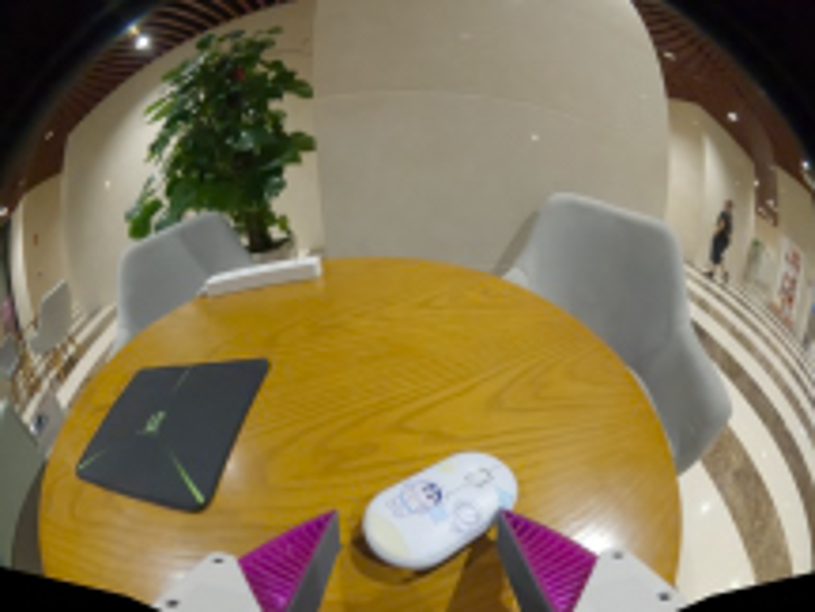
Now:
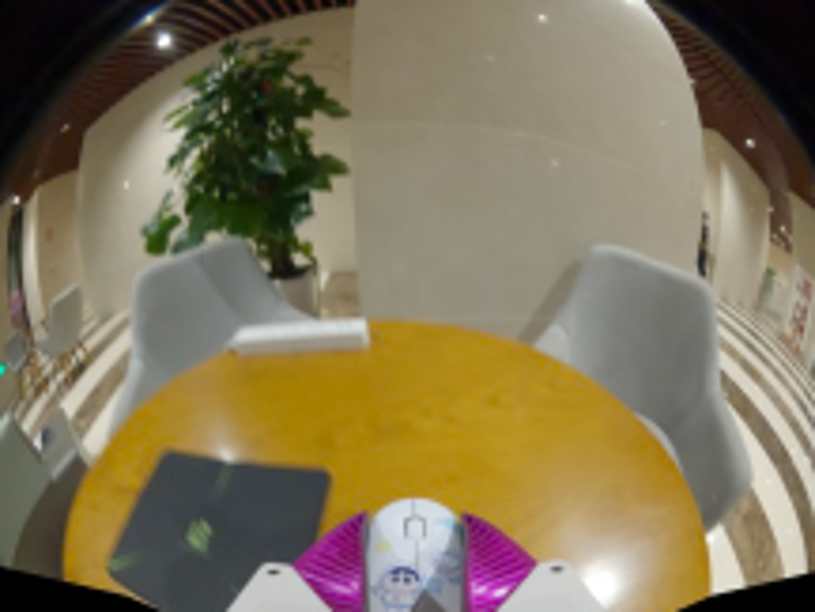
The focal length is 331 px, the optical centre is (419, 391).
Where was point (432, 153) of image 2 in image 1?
[388, 118]
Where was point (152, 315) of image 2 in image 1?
[137, 287]
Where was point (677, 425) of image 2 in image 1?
[648, 364]
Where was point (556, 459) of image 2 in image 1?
[480, 343]
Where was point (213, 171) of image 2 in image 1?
[190, 155]
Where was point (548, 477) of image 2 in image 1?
[470, 356]
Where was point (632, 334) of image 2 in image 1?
[594, 276]
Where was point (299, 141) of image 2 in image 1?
[272, 122]
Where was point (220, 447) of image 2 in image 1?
[184, 358]
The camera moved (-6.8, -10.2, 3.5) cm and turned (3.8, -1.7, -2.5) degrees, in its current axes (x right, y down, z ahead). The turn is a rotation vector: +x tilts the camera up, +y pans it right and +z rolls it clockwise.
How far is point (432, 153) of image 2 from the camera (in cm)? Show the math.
In image 1: (388, 118)
Lens distortion: too large to triangulate
Depth by eye: about 73.3 cm
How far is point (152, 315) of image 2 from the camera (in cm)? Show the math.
In image 1: (137, 287)
Lens distortion: too large to triangulate
Depth by eye: about 79.6 cm
